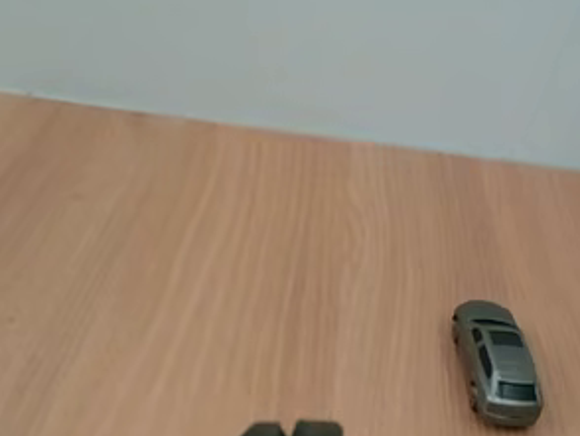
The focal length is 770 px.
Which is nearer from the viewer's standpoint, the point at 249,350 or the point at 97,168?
the point at 249,350

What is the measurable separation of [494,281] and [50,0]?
0.30 metres

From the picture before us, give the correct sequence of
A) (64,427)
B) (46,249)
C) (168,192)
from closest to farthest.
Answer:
(64,427) < (46,249) < (168,192)

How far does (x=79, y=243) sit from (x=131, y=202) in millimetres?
43

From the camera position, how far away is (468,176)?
18.47 inches

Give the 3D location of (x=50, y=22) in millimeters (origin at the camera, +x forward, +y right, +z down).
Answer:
(471, -139, -115)

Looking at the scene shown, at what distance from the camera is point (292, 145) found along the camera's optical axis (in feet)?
1.57

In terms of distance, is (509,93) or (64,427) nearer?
(64,427)

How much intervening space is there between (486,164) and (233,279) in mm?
205

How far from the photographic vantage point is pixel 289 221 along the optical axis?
16.03 inches

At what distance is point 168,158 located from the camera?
450mm

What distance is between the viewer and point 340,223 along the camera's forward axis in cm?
41.0

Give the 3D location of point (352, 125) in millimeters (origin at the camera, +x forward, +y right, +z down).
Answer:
(491, 41, -59)

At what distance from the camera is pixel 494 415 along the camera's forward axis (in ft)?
0.95

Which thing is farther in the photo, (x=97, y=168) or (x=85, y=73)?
(x=85, y=73)

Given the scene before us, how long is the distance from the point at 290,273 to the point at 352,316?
0.04 m

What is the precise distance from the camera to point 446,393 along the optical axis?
0.31 m

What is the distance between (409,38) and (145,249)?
202mm

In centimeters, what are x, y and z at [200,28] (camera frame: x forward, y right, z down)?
(46.4, -5.2, -11.2)

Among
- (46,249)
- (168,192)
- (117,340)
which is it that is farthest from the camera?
(168,192)

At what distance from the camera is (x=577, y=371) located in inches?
12.94

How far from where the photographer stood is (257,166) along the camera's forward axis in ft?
1.48

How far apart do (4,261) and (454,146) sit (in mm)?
278
